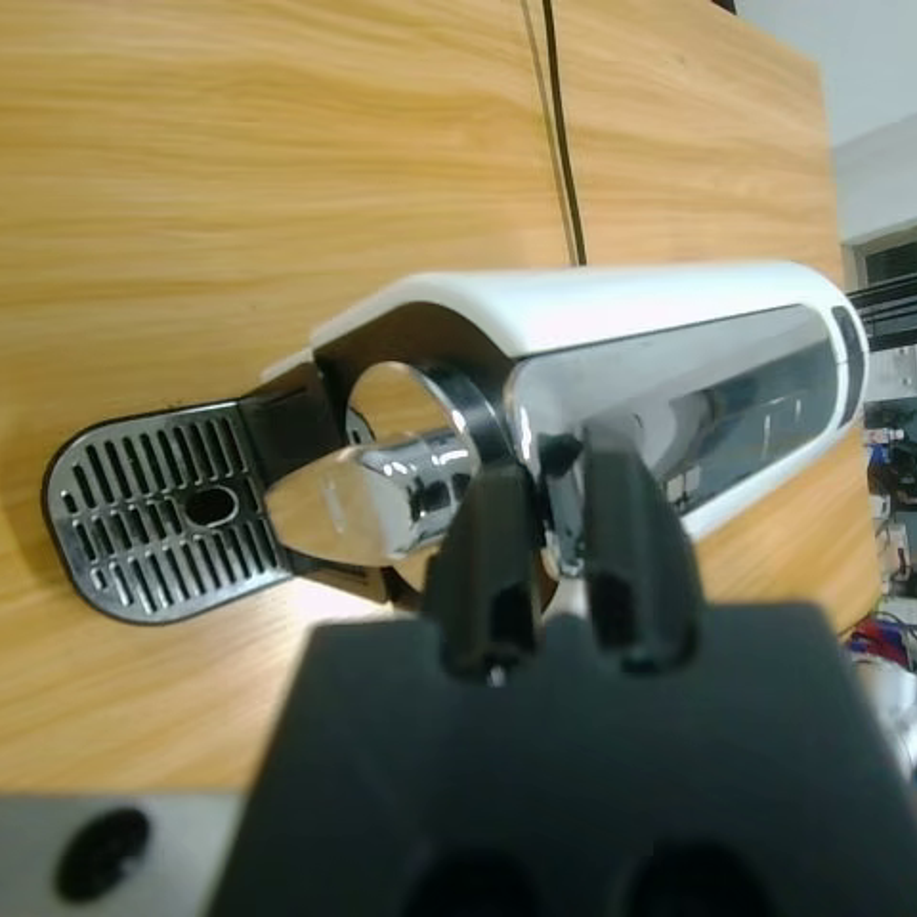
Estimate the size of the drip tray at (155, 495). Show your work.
Real size ≈ 8.1 cm
Edges: (128, 419), (192, 613)
Apparent size = √((192 - 128)² + (613 - 419)²) = 204 px
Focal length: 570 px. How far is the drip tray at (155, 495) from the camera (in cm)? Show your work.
Distance = focal length × real size / apparent size = 570 × 8.1 / 204 = 22.6 cm
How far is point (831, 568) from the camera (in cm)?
81.9
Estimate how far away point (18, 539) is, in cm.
21.5
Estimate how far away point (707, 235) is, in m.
0.576
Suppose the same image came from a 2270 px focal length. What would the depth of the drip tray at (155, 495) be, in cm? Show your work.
Distance = focal length × real size / apparent size = 2270 × 8.1 / 204 = 90.1 cm
